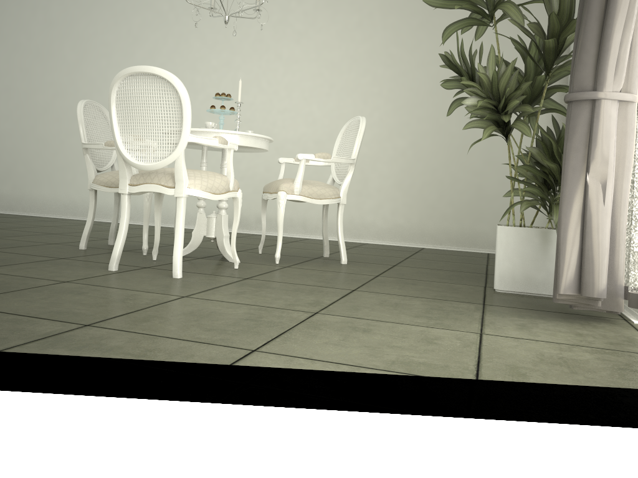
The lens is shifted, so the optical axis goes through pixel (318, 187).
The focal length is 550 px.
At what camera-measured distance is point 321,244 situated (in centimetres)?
527

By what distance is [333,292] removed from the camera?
2.64m

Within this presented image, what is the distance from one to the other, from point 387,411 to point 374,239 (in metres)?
4.29

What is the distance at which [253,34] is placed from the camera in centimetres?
621

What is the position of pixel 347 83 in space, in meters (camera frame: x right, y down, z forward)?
(0.31, -1.10, 5.86)

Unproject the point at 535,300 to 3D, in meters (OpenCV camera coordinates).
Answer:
(1.07, 0.56, 2.72)

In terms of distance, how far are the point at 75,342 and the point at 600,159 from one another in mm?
2009

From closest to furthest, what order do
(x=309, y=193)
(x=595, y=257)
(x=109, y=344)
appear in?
(x=109, y=344), (x=595, y=257), (x=309, y=193)

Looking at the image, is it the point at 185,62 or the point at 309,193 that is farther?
the point at 185,62

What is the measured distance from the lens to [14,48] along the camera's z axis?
7.25 metres

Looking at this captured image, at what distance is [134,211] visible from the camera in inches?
260

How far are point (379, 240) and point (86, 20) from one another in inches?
181

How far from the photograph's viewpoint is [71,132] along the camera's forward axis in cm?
693

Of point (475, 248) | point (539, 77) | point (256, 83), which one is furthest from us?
point (256, 83)

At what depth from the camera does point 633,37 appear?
2.19m

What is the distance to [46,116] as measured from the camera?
706 centimetres

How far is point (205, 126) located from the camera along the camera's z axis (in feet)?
11.4

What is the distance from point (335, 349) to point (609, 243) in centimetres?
127

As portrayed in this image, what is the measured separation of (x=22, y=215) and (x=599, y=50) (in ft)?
23.0

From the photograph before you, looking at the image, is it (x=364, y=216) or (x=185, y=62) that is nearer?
(x=364, y=216)

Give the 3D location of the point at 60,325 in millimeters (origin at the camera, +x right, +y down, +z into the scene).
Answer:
(-817, 439, 1737)

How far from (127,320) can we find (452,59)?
2335mm

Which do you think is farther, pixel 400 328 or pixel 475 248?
pixel 475 248
